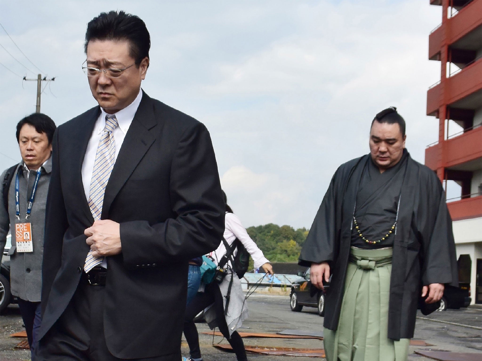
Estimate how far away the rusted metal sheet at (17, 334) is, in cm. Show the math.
Endpoints: (9, 335), (26, 334)
Actual size ≈ 21.0 cm
Apparent size = √((26 − 9)² + (335 − 334)²) = 17 px
Focal length ≈ 690 px
Depth = focal length × actual size / apparent size = 690 × 21.0 / 17 = 852.4 cm
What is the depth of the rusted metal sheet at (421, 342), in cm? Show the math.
Endpoints: (409, 343), (433, 344)
Actual size ≈ 35.4 cm
Apparent size = √((433 − 409)² + (344 − 343)²) = 24 px
Depth = focal length × actual size / apparent size = 690 × 35.4 / 24 = 1017.8 cm
